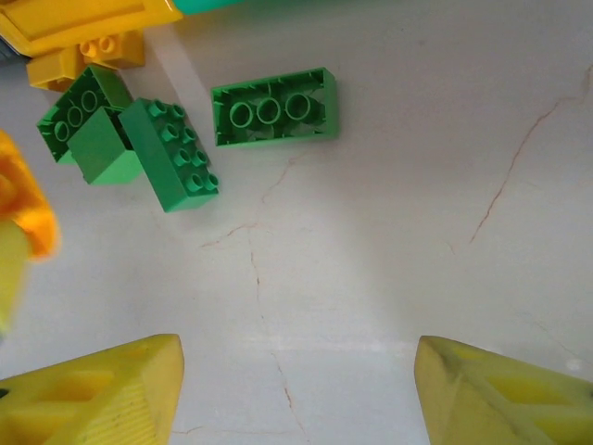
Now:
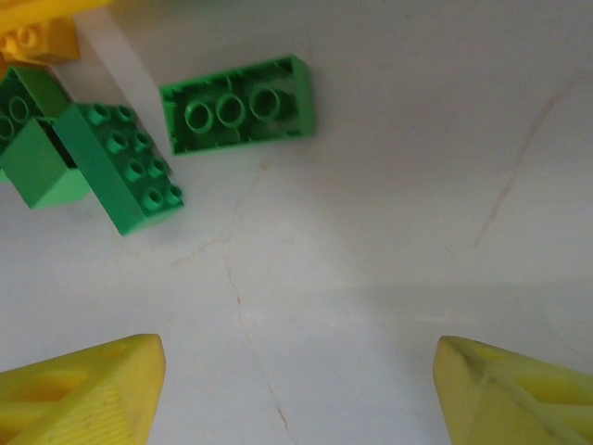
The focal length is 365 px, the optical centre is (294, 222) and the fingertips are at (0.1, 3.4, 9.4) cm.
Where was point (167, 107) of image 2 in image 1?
[215, 105]
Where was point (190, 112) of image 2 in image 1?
[234, 110]
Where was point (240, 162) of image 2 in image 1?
[272, 156]
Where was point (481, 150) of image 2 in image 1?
[478, 157]
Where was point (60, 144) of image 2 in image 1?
[122, 130]
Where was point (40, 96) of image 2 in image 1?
[108, 91]
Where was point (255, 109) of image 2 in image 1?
[289, 111]
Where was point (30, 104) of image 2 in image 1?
[99, 97]
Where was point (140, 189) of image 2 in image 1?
[185, 173]
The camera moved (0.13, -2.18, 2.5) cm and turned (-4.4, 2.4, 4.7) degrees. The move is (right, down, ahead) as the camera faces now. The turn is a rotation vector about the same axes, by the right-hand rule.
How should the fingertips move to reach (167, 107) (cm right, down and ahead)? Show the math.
In image 1: (215, 105)
Lens distortion: small
With the camera's turn undone = (215, 105) rotated by (4.4, -2.4, -4.7) degrees = (186, 80)
Shift in y = 80 − 107 = -27 px
Pixels from centre = 80 − 222 = -142 px
Depth = (focal length × move down − pixels from centre × move ahead) ÷ shift = (365 × (-2.18) − (-142) × 2.5) ÷ (-27) = (-795.7 − (-355)) ÷ (-27) = -440.7 ÷ (-27) = 16.3 cm
Right of the camera = (x − centre x) × depth ÷ focal length = (167 − 294) × 16.3 ÷ 365 = -5.7 cm
Down from the camera = (y − centre y) × depth ÷ focal length = (107 − 222) × 16.3 ÷ 365 = -5.1 cm
Offset = (right, down, depth) − fingertips = (-5.7, -5.1, 16.3) − (0.1, 3.4, 9.4) = (-5.8, -8.5, 6.9) cm
Is that point where the fingertips would close? no
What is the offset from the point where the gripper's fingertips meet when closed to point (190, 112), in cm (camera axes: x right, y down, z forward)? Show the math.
In image 1: (234, 110)
Lens distortion: small
With the camera's turn undone = (234, 110) rotated by (4.4, -2.4, -4.7) degrees = (206, 84)
Shift in y = 84 − 112 = -28 px
Pixels from centre = 84 − 222 = -138 px
Depth = (focal length × move down − pixels from centre × move ahead) ÷ shift = (365 × (-2.18) − (-138) × 2.5) ÷ (-28) = (-795.7 − (-345)) ÷ (-28) = -450.7 ÷ (-28) = 16.1 cm
Right of the camera = (x − centre x) × depth ÷ focal length = (190 − 294) × 16.1 ÷ 365 = -4.6 cm
Down from the camera = (y − centre y) × depth ÷ focal length = (112 − 222) × 16.1 ÷ 365 = -4.9 cm
Offset = (right, down, depth) − fingertips = (-4.6, -4.9, 16.1) − (0.1, 3.4, 9.4) = (-4.7, -8.3, 6.7) cm
Is that point where the fingertips would close? no
